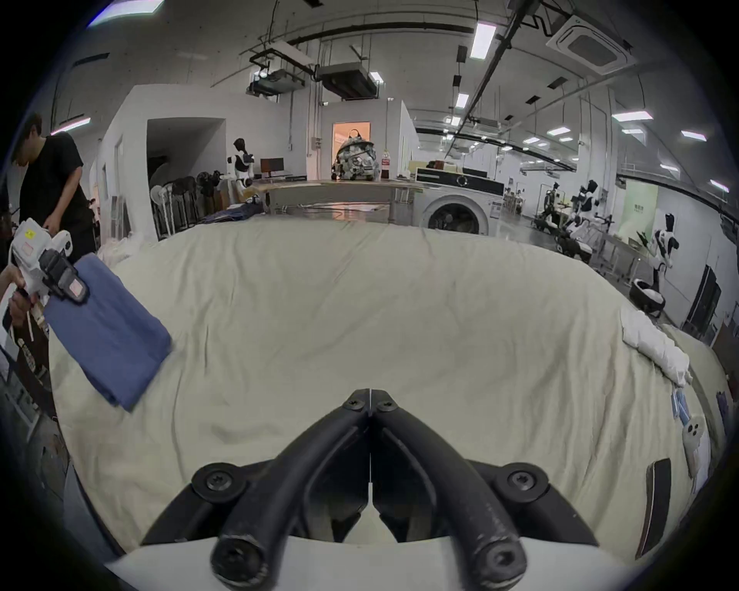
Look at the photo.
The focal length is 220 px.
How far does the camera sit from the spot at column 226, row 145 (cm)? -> The scene depth at the spot at column 226, row 145 is 336.3 cm.
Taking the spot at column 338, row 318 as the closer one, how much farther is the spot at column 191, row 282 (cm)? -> The spot at column 191, row 282 is farther from the camera than the spot at column 338, row 318 by 5.6 cm.
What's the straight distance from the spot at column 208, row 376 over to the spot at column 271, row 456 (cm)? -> The estimated distance from the spot at column 271, row 456 to the spot at column 208, row 376 is 13.8 cm.
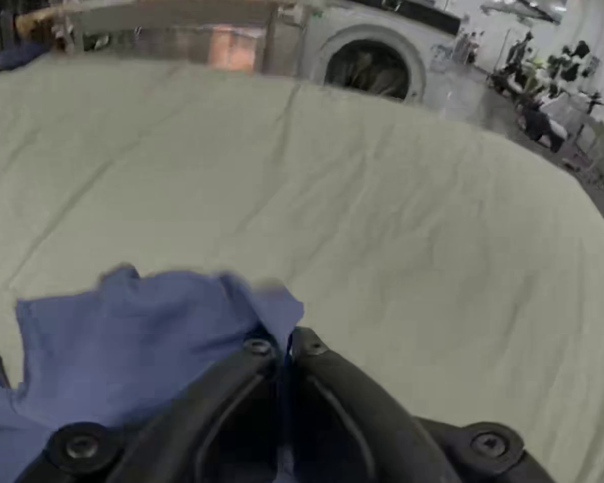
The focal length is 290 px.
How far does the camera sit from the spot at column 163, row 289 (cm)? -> The scene depth at the spot at column 163, row 289 is 17.8 cm.
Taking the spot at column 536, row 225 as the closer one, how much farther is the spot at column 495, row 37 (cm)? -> The spot at column 495, row 37 is farther from the camera than the spot at column 536, row 225 by 425.4 cm.
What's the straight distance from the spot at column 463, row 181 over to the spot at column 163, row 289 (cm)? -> The estimated distance from the spot at column 163, row 289 to the spot at column 463, row 181 is 43.1 cm.
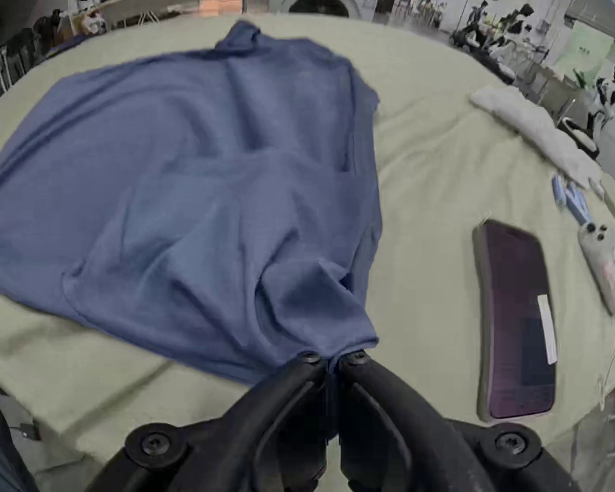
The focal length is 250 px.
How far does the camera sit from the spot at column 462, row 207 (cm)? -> The scene depth at the spot at column 462, row 207 is 18.6 cm.
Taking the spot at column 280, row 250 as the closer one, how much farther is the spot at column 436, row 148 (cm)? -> The spot at column 436, row 148 is farther from the camera than the spot at column 280, row 250 by 8.0 cm.
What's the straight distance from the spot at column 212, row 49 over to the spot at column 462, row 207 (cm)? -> The estimated distance from the spot at column 462, row 207 to the spot at column 212, row 49 is 42.9 cm.
